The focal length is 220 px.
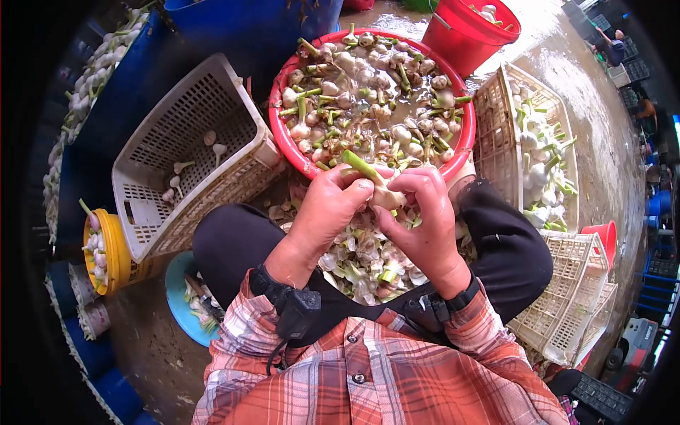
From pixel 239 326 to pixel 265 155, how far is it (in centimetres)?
39.3

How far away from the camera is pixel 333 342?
0.274 metres

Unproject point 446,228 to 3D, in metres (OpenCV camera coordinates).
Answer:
(0.098, 0.015, 0.228)

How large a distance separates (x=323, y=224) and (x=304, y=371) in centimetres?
16.4

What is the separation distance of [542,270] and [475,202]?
0.274 metres

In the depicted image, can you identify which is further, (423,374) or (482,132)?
(482,132)

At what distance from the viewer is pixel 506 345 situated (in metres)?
0.226

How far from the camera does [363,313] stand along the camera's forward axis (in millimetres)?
387

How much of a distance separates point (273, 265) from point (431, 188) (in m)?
0.191

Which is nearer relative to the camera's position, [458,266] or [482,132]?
[458,266]

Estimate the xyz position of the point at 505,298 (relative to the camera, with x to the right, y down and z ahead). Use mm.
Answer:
(257, 146, 296)

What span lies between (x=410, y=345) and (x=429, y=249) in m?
0.124

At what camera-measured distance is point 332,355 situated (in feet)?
0.785

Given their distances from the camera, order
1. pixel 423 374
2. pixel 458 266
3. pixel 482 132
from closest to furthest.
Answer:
pixel 423 374
pixel 458 266
pixel 482 132

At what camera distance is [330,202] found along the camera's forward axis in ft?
0.740

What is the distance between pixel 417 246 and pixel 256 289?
19.2 cm

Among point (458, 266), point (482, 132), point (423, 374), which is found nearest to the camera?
point (423, 374)

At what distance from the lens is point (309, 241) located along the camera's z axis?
22.3 centimetres

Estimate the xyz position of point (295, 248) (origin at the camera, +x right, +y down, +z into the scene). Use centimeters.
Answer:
(-6.7, 3.5, 22.3)

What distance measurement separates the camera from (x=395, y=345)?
241 mm

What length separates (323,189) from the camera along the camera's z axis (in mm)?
238

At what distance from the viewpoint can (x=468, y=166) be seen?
609mm
